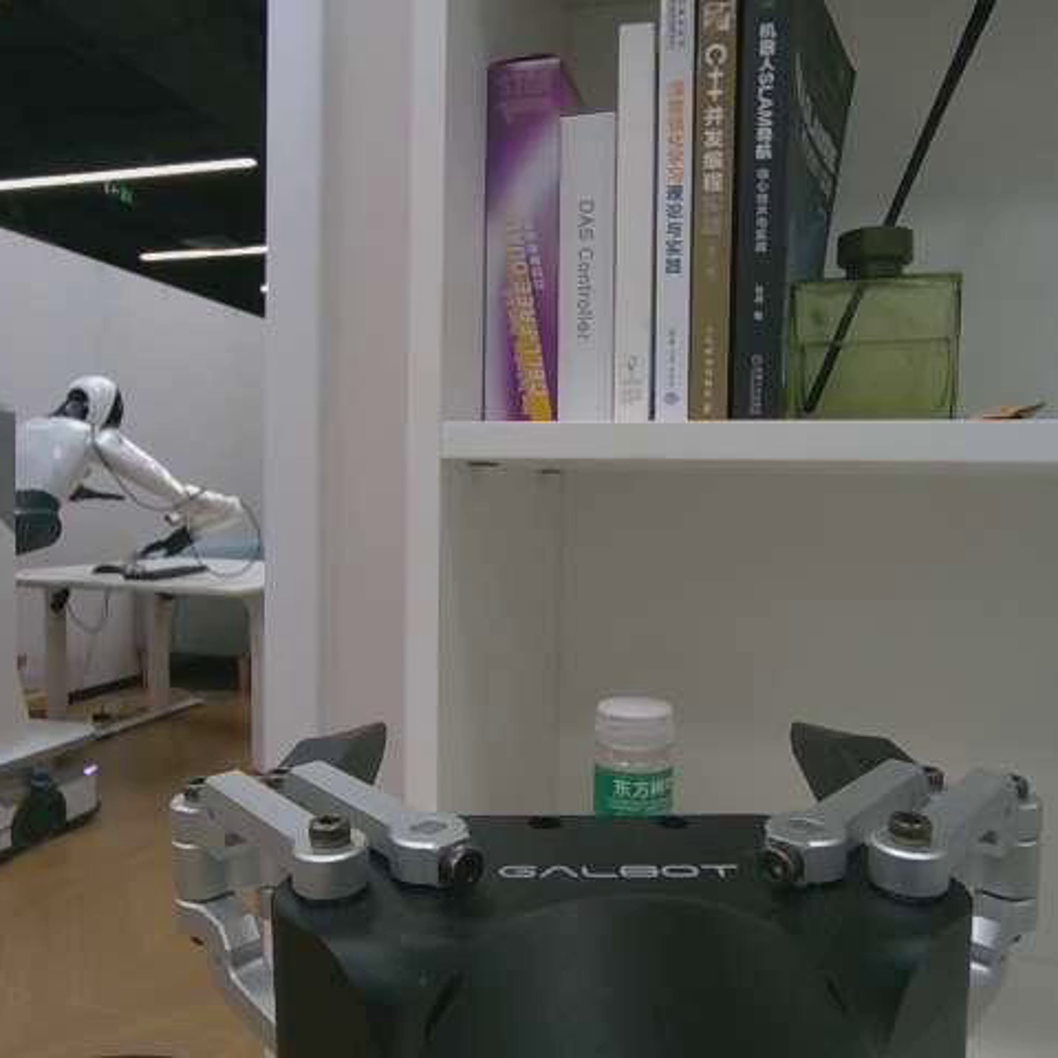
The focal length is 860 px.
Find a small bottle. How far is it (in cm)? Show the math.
Position in the image: (633, 783)
Endpoints: (596, 756), (671, 756)
Size in pixels = 671 - 596 = 75 px
Physical size: about 3.8 cm
Depth = focal length * physical size / size in pixels = 860 * 3.8 / 75 = 43.6 cm
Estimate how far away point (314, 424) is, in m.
0.702
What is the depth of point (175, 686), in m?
4.321
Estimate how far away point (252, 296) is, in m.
5.941
